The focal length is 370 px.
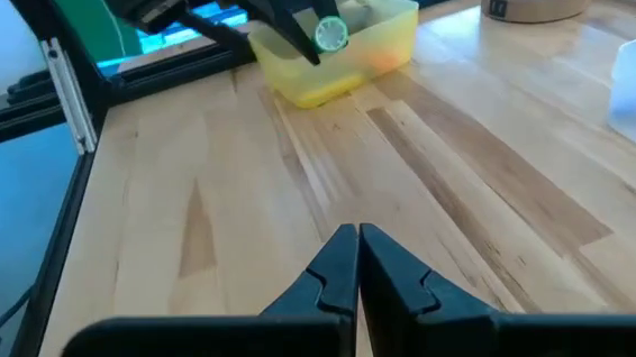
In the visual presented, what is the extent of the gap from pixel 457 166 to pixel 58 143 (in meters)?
0.502

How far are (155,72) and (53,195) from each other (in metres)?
0.253

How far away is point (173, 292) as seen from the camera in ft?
0.916

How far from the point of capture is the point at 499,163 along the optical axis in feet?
1.007

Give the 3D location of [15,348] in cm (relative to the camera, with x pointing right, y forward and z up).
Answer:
(-22.0, 26.8, -12.4)

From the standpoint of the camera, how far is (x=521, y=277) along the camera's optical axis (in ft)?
0.758

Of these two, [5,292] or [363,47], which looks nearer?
[5,292]

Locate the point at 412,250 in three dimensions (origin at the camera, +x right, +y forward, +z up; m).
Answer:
(0.069, 0.263, -0.053)

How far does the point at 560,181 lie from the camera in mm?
280

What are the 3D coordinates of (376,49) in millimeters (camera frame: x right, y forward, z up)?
(69, 421, 151)

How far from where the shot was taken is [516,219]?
0.865 feet

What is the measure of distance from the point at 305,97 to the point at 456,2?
34.2 centimetres

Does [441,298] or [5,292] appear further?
[5,292]

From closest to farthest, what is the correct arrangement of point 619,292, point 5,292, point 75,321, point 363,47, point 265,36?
point 619,292
point 75,321
point 5,292
point 363,47
point 265,36

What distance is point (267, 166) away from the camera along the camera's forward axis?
1.203 ft

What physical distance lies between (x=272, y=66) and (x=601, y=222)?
1.153 feet

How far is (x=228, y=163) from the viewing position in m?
0.385

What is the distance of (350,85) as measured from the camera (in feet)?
1.421

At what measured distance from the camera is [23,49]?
296.1 centimetres

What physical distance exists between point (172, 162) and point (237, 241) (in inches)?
6.14

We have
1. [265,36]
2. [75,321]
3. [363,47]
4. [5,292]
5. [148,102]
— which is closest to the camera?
[75,321]

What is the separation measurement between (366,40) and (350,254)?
371 mm

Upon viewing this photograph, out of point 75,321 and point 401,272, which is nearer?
point 401,272
